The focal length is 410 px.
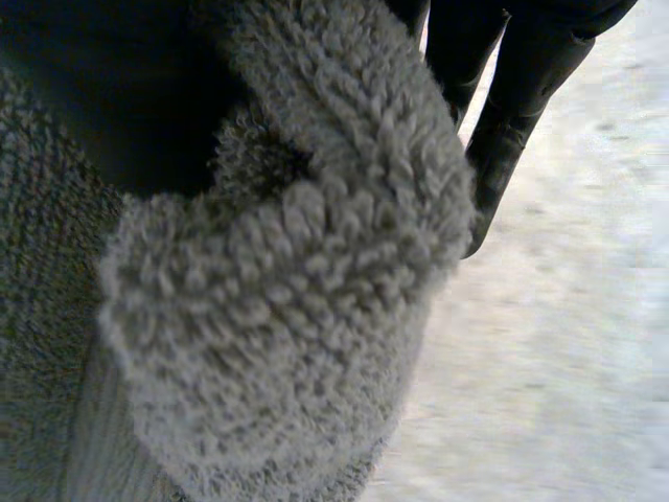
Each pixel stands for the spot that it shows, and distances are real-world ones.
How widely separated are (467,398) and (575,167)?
0.345 m

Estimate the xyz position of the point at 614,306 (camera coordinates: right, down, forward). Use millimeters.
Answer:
(341, 71, 491)

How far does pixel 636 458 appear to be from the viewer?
0.437m

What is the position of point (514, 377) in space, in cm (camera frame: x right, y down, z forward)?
(20.6, 14.5, 46.0)

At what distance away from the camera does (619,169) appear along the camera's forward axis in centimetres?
55.5

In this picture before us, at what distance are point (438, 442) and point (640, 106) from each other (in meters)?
0.554

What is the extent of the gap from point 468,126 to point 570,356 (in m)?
0.319

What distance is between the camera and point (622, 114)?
585 mm

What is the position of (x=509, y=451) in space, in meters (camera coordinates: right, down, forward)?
(0.190, 0.216, 0.434)

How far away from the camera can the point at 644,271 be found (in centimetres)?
50.9

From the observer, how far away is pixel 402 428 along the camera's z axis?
1.430 feet

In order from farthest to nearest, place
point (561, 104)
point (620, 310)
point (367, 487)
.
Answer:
point (561, 104), point (620, 310), point (367, 487)

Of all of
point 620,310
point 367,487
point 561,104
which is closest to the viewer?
point 367,487

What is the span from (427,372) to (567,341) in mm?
172

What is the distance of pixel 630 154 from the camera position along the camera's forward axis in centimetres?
56.4

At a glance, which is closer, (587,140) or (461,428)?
(461,428)

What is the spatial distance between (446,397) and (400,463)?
84 mm

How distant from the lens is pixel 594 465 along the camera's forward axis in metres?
0.432

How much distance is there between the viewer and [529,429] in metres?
0.442

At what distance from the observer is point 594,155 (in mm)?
561

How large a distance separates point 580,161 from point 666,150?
0.129 m

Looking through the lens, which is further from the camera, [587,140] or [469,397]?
[587,140]
